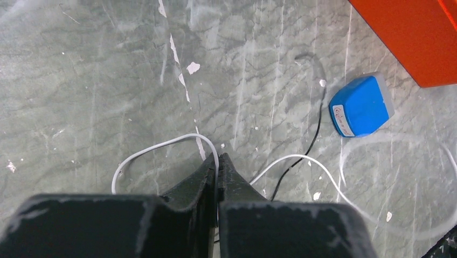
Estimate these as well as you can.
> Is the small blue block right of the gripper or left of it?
right
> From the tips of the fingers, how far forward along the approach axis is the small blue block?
about 5.2 cm
